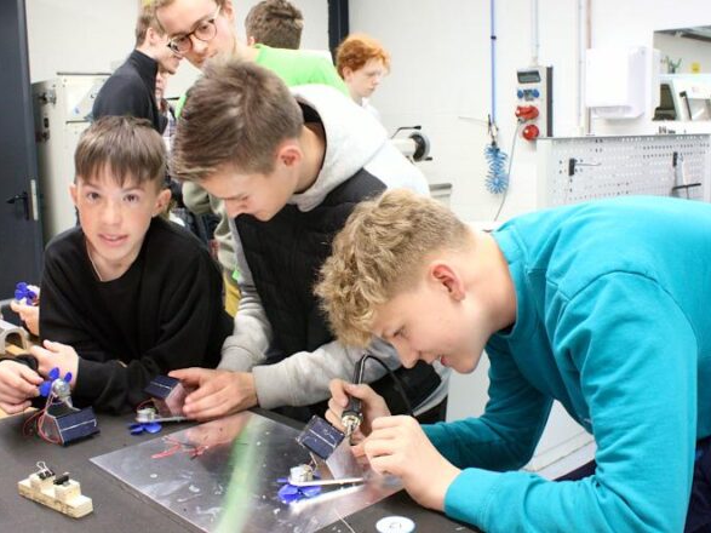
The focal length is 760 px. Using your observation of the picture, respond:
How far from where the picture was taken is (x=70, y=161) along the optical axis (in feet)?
12.3

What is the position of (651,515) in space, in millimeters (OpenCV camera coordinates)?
(308, 260, 796)

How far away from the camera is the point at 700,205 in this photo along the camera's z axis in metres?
1.03

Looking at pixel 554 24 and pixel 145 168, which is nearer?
pixel 145 168

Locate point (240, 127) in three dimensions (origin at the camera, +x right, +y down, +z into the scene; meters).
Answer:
(-0.18, -0.22, 1.19)

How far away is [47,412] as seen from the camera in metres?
1.16

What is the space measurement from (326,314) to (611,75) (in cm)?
279

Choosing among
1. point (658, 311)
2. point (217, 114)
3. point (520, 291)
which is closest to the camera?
point (658, 311)

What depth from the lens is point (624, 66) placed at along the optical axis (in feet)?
11.6

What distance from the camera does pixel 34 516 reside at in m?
0.92

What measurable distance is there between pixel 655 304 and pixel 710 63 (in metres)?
3.20

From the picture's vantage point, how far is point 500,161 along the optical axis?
15.0 ft

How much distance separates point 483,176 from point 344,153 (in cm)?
348

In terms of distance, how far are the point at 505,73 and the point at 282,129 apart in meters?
3.51

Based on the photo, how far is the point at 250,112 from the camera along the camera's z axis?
1.20 m

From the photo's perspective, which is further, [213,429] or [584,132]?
[584,132]

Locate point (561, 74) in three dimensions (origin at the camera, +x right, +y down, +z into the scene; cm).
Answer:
(113, -105, 417)

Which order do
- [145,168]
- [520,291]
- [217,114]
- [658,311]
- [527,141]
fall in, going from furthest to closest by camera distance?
1. [527,141]
2. [145,168]
3. [217,114]
4. [520,291]
5. [658,311]

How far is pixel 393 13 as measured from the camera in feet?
16.6

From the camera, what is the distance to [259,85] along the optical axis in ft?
4.01

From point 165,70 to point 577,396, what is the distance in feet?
6.00

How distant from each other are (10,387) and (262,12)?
1.51 metres

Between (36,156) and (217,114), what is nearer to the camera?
(217,114)
